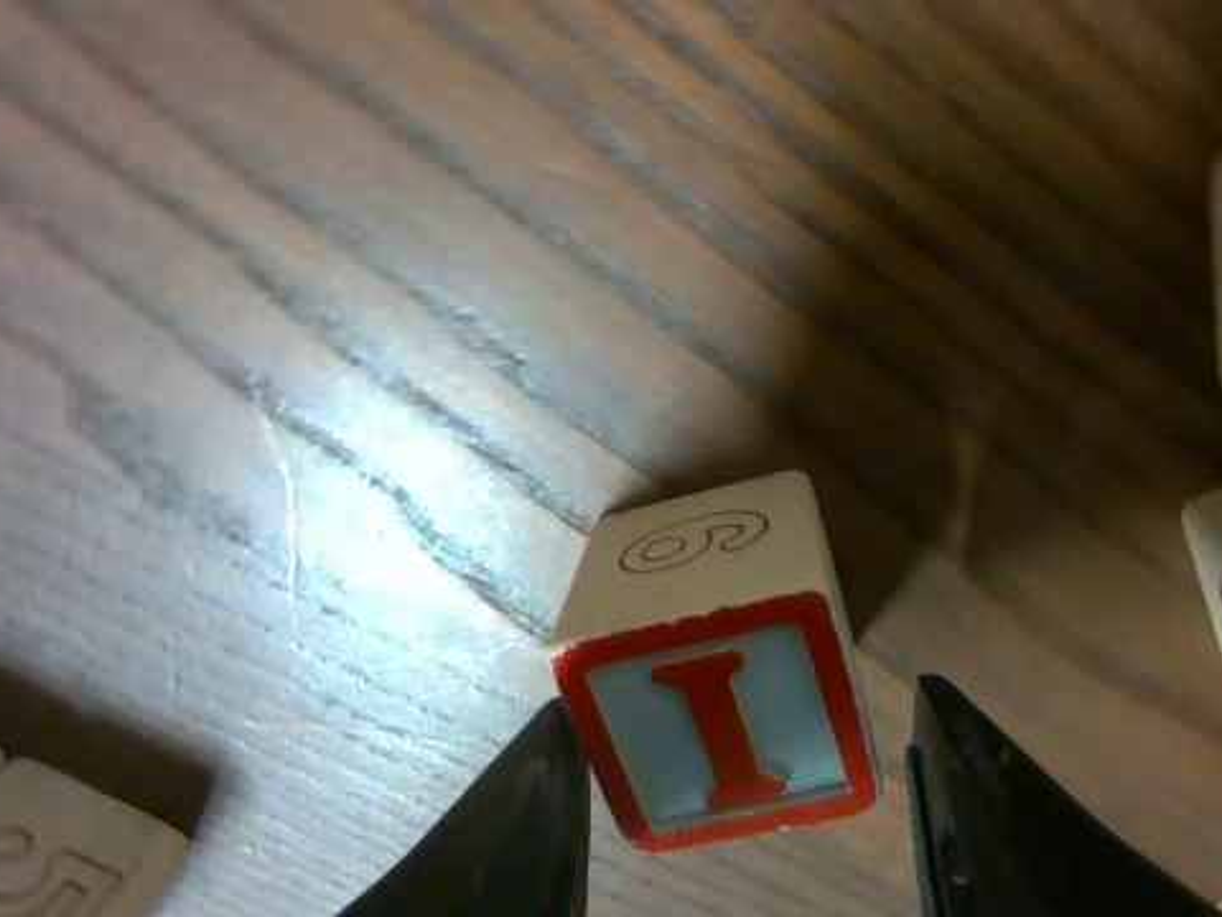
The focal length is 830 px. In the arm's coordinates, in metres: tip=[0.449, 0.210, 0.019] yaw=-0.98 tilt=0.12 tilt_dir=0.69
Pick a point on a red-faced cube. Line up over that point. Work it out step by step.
Red-faced cube: at (701, 661)
Where the gripper would land: (723, 758)
Error right in the picture ~ -0.002 m
Error up in the picture ~ 0.017 m
Picture right, in the arm's axes = (cos(yaw), sin(yaw)) = (cos(-0.98), sin(-0.98)) = (0.557, -0.830)
Picture up, in the arm's axes = (-sin(yaw), cos(yaw)) = (0.830, 0.557)
Move = error right * picture right + error up * picture up = -0.002 * (0.557, -0.830) + 0.017 * (0.830, 0.557) = (0.013, 0.011) m
Goal = tip + move = (0.449, 0.210) + (0.013, 0.011) = (0.462, 0.221) m
Length of the move = sqrt(0.013**2 + 0.011**2) = 0.017 m
Lined up already (within 0.02 m)? 0.017 < 0.02, so yes
